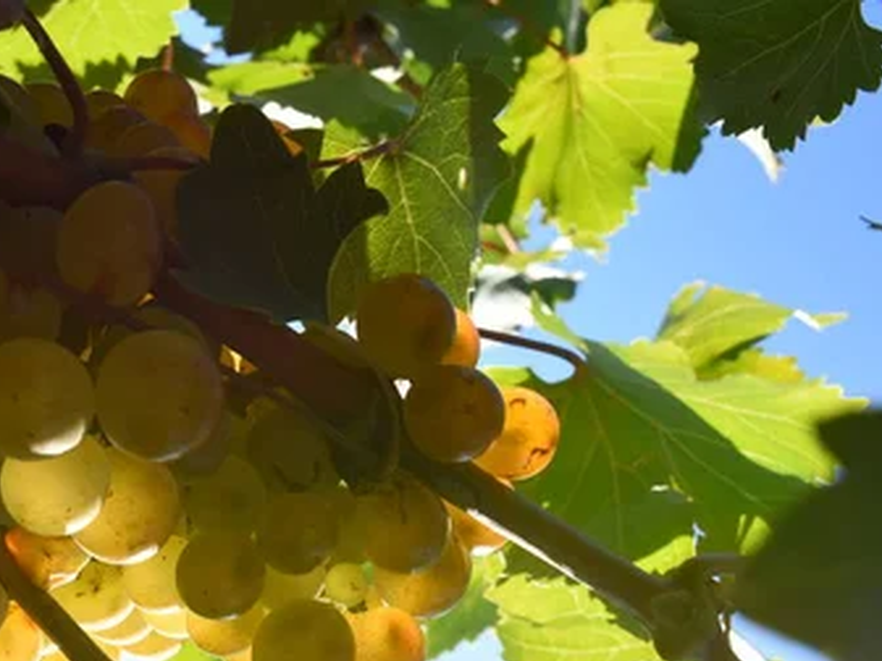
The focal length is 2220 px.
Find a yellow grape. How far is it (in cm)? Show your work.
Position in the image: (111, 242)
Edge pixels: (111, 182), (111, 302)
Apparent span = 302 - 182 = 120 px
Real span ≈ 1.6 cm
Distance = focal length × real span / apparent span = 2220 × 1.6 / 120 = 29.6 cm
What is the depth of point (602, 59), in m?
0.651
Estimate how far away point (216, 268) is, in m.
0.302
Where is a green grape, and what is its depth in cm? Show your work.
Position in the image: (158, 394)
Edge pixels: (129, 449), (187, 337)
Apparent span = √((187 - 129)² + (449 - 337)²) = 126 px
Real span ≈ 1.7 cm
Distance = focal length × real span / apparent span = 2220 × 1.7 / 126 = 30.0 cm
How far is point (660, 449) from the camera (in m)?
0.479
